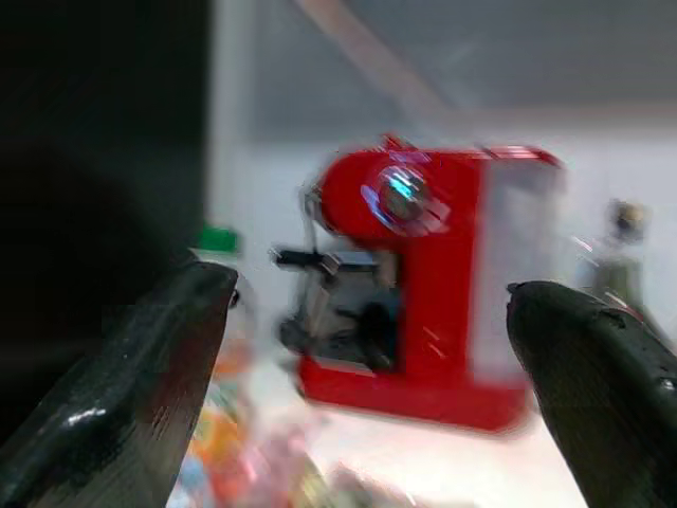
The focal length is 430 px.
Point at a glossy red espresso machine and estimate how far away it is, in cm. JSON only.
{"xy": [457, 221], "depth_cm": 40.8}
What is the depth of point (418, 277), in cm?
42.2
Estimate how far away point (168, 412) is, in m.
0.067
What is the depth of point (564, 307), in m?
0.079
